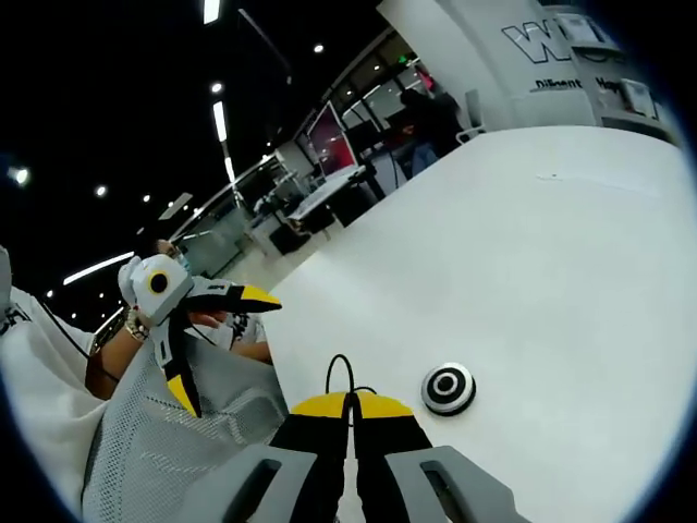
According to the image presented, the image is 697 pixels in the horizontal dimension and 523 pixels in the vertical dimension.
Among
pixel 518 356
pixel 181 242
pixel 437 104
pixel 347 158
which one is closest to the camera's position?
pixel 518 356

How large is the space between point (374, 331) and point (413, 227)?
0.241m

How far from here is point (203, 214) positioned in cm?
412.3

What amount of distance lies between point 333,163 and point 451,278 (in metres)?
0.655

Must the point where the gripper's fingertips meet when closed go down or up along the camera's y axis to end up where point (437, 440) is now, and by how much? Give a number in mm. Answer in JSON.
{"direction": "down", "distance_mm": 64}

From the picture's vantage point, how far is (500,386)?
13.9 cm

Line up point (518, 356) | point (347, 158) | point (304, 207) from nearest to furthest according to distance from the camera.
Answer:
point (518, 356) < point (347, 158) < point (304, 207)

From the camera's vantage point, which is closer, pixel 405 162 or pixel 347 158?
pixel 347 158

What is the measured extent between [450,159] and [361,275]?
0.594m

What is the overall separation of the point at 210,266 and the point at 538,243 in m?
5.210

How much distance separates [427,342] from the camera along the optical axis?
21.6cm

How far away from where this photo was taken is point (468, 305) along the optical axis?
0.220 m

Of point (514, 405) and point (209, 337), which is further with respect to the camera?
point (209, 337)

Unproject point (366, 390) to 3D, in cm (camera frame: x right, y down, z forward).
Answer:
(1.5, 11.3, 20.9)

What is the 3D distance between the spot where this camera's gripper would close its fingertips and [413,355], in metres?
0.105

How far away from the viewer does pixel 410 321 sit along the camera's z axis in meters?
0.250

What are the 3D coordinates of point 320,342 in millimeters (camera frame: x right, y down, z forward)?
(-42, 91, 306)

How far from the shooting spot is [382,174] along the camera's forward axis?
6.378 ft

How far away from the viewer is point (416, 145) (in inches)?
68.26

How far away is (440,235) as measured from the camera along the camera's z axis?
0.349 metres

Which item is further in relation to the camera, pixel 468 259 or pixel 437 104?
pixel 437 104

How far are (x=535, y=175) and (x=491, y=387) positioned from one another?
0.428 metres

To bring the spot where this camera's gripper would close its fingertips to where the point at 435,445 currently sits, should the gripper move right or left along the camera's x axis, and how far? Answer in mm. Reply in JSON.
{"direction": "right", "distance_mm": 59}

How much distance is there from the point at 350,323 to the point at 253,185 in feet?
11.826

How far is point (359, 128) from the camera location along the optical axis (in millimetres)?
2231

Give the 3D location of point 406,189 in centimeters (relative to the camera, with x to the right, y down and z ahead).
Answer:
(16.4, -25.9, 63.6)

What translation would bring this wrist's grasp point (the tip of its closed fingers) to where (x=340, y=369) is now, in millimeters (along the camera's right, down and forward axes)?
(-17, 45, 123)
